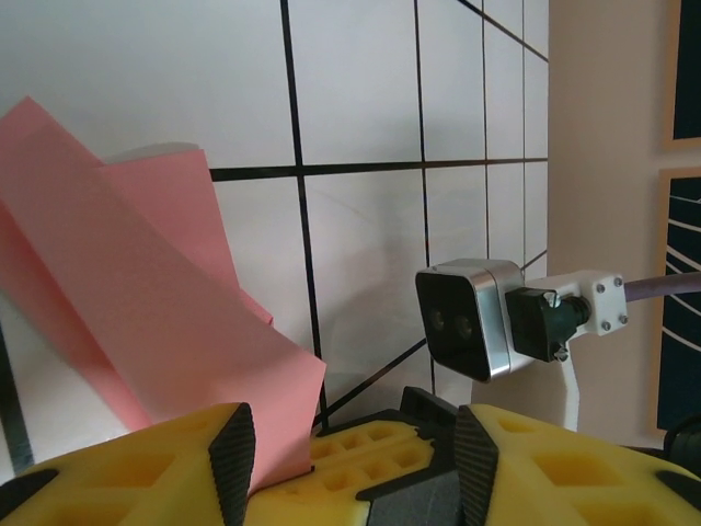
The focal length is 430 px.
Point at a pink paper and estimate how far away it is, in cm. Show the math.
Pixel: (179, 334)
Opposite edges: (112, 362), (197, 266)
Size in the image = sqrt((197 - 112)**2 + (362 - 266)**2) = 128 px
Physical size ~ 3.2 cm
Distance = focal length * physical size / size in the image = 430 * 3.2 / 128 = 10.8 cm
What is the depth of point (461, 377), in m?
0.302
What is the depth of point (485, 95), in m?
0.311
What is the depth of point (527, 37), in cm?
38.8
